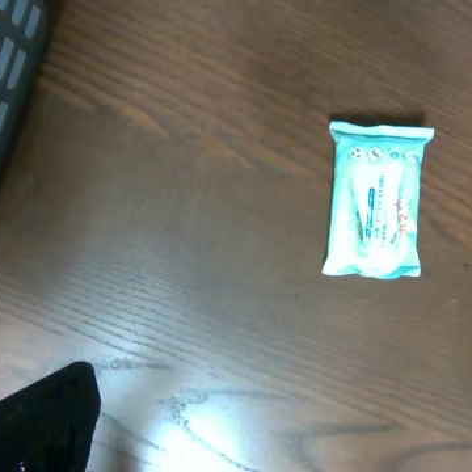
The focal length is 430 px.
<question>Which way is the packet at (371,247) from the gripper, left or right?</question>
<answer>Right.</answer>
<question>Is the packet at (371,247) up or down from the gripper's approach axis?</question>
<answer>Down.</answer>
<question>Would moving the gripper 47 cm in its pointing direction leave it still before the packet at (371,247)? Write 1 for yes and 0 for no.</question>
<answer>0</answer>
